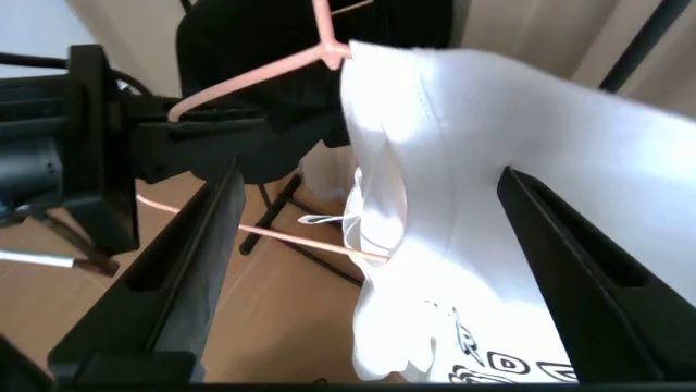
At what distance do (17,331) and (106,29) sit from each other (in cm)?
107.3

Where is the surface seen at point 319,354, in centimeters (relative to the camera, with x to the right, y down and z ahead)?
(-8.2, 52.0, 115.4)

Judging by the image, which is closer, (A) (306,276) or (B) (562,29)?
(B) (562,29)

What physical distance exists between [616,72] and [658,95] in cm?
23.3

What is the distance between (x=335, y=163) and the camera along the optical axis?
1185 mm

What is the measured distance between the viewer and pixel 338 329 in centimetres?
119.3

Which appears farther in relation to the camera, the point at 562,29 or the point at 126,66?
the point at 126,66

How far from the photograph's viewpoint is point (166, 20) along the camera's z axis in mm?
990

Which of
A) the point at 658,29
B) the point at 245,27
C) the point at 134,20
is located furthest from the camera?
the point at 134,20

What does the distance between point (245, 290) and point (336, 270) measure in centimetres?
33.6

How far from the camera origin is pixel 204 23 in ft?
1.43

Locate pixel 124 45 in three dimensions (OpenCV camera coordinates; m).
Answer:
(-0.767, -0.527, 1.220)

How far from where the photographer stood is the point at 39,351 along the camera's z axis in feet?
3.80

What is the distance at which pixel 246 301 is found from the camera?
1.25m

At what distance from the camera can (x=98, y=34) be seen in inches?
48.68

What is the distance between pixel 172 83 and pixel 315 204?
701mm

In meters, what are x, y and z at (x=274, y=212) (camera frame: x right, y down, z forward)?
(-0.278, 0.067, 1.411)

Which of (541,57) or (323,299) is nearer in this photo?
(541,57)

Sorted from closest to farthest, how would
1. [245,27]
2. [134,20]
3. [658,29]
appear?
[658,29] → [245,27] → [134,20]

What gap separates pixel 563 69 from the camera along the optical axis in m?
0.56

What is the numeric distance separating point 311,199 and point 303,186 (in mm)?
70

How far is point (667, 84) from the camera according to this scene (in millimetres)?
487

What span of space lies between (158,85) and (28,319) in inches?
37.35
